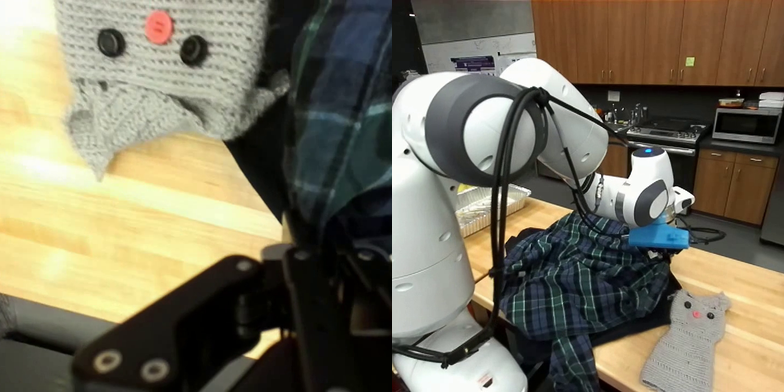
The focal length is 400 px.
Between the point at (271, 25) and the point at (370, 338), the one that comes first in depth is the point at (370, 338).
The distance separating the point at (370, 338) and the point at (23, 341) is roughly 272.7 centimeters.
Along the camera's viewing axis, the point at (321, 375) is 6.9 centimeters out.
